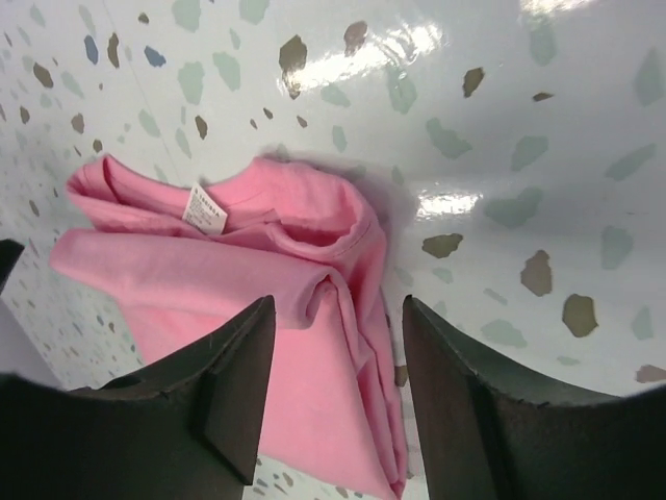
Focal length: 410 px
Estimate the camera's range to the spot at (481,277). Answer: 17.6 centimetres
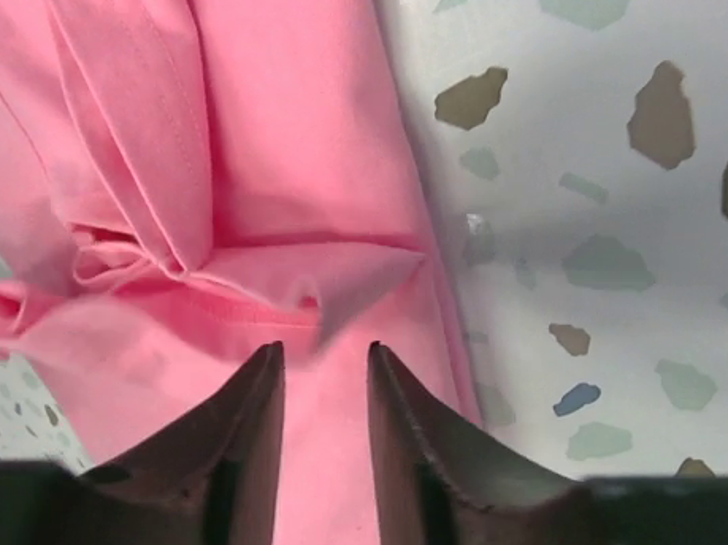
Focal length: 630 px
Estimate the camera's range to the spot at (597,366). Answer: 16.2 centimetres
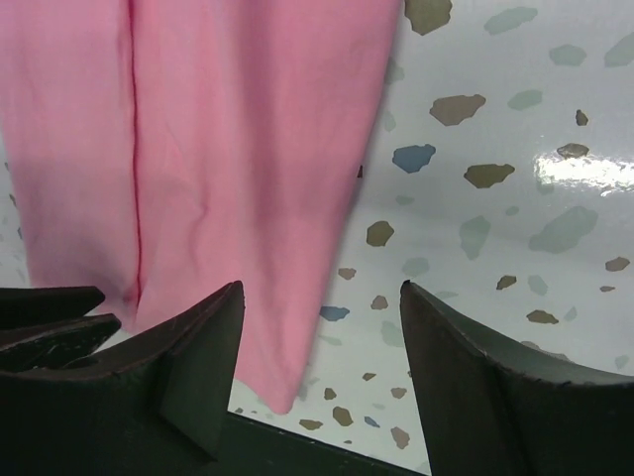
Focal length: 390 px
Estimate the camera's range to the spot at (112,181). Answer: 24.2 centimetres
